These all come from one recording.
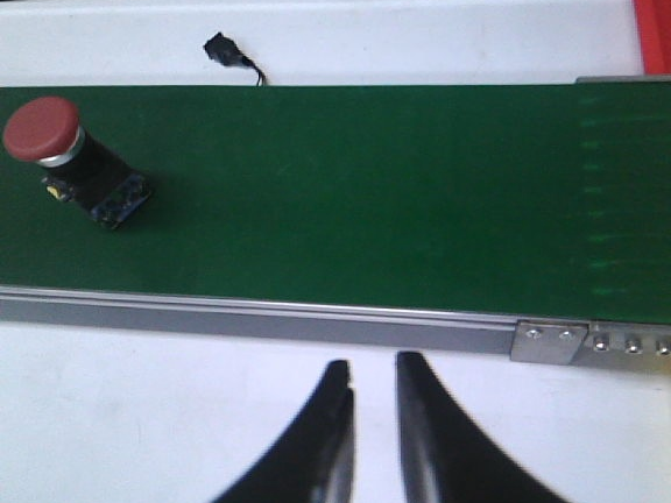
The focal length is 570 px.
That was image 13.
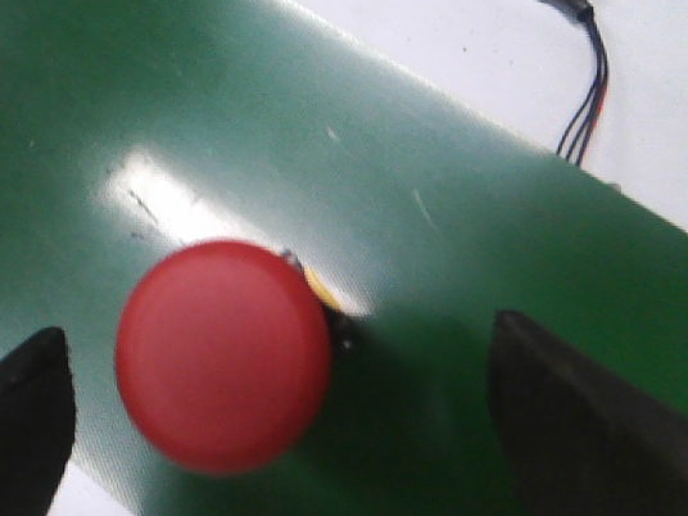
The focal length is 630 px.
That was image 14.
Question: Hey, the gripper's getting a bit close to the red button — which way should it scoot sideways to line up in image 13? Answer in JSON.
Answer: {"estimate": "left"}

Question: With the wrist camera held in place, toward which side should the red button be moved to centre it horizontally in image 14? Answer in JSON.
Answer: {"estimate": "right"}

